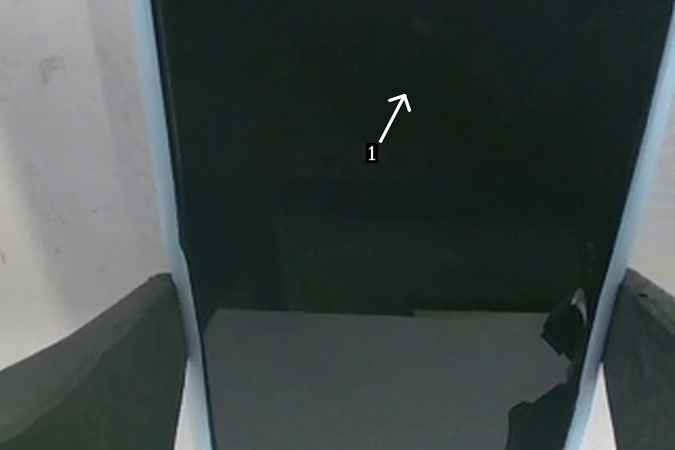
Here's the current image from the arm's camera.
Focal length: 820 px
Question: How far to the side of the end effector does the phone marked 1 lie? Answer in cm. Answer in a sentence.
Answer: Measured left/right from the fingertips, the phone marked 1 sits 0.1 cm right.

